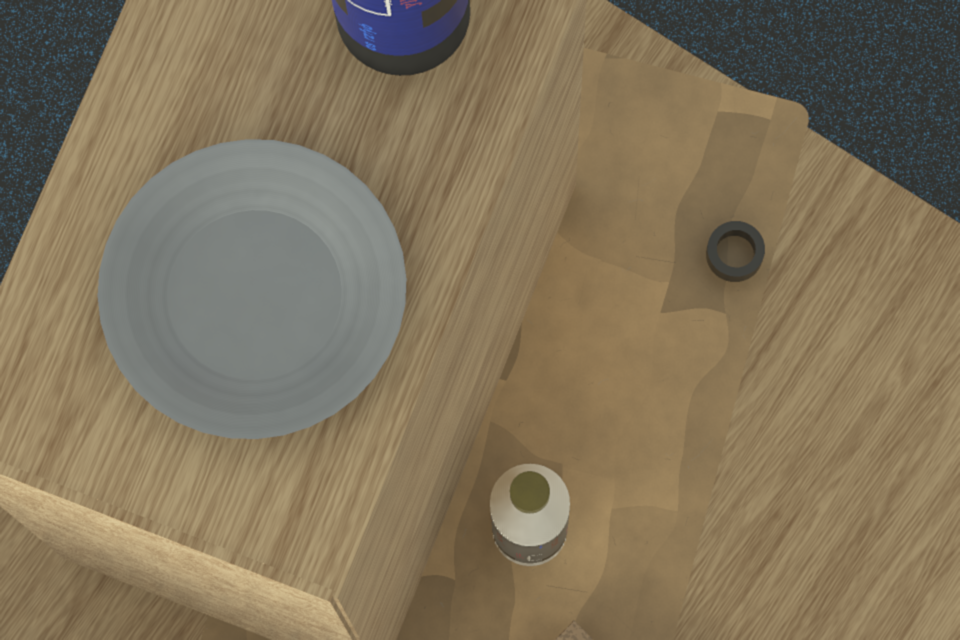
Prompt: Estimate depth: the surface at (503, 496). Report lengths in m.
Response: 1.99 meters.

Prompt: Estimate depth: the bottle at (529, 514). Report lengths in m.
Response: 1.97 meters.

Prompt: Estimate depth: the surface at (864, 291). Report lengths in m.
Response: 2.17 meters.

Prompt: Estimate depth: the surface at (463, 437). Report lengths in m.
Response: 2.04 meters.

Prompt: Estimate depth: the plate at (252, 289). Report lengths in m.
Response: 1.67 meters.

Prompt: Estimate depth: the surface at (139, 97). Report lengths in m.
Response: 1.70 meters.

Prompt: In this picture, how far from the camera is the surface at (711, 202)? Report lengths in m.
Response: 2.19 meters.

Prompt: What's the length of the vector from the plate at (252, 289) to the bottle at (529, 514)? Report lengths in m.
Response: 0.39 meters.

